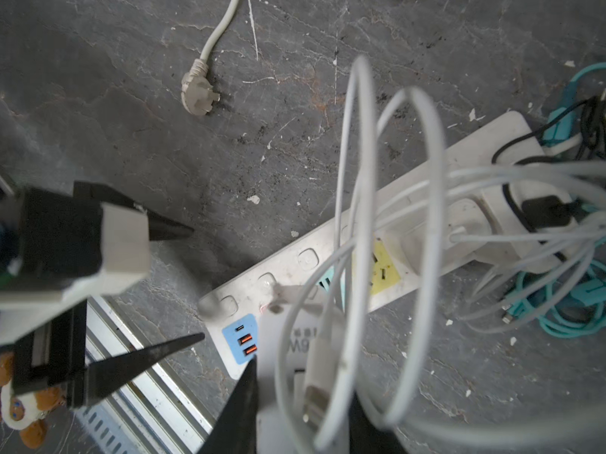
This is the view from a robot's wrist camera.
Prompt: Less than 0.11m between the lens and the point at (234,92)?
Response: No

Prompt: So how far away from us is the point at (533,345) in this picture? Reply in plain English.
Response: The point at (533,345) has a depth from the camera of 0.209m.

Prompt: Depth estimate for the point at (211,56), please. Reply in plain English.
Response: The distance from the camera to the point at (211,56) is 0.259m.

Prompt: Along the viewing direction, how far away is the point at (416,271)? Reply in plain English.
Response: The depth at the point at (416,271) is 0.193m.

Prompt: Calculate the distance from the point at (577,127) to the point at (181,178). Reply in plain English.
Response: The estimated distance from the point at (181,178) to the point at (577,127) is 0.346m.

